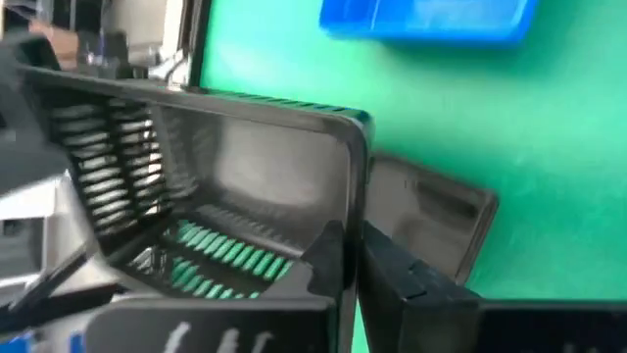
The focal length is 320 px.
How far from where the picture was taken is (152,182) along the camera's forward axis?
202 mm

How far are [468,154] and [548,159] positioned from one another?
0.170ft

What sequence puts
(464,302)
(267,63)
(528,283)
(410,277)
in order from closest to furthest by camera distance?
(464,302) < (410,277) < (528,283) < (267,63)

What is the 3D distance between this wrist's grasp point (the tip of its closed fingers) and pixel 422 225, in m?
0.178

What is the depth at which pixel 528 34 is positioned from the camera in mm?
223

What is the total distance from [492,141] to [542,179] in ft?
0.140

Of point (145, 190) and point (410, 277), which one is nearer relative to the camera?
point (410, 277)

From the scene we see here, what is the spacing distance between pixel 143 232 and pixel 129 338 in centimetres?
18.6

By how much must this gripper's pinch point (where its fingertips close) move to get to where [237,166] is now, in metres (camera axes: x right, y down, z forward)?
(-0.058, -0.026, 0.085)

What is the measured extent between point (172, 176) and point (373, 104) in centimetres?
19.7

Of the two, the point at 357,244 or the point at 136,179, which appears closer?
the point at 357,244

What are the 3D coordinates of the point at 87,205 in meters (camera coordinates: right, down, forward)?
(-0.126, 0.015, 0.175)

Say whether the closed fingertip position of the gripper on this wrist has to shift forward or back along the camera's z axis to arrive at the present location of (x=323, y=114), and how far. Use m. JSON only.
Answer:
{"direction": "back", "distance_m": 0.021}

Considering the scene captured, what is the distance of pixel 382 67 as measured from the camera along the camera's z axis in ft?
0.998

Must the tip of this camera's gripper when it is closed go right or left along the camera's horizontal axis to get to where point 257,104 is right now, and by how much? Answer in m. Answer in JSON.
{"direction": "left", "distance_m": 0.029}

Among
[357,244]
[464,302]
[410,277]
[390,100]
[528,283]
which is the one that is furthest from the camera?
[390,100]

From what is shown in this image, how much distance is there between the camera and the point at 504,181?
0.233 metres

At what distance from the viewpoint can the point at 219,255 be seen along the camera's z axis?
189 millimetres

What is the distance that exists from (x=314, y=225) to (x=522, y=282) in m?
0.161

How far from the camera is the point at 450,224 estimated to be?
0.817ft

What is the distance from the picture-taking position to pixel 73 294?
524mm

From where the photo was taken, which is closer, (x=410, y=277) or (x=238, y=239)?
(x=410, y=277)

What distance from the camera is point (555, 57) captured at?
212mm

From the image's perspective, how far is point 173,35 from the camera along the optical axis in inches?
22.89

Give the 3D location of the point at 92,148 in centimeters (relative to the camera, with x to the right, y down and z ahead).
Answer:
(-12.4, -1.7, 17.5)

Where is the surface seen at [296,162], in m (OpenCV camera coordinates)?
(-0.010, -0.009, 0.177)
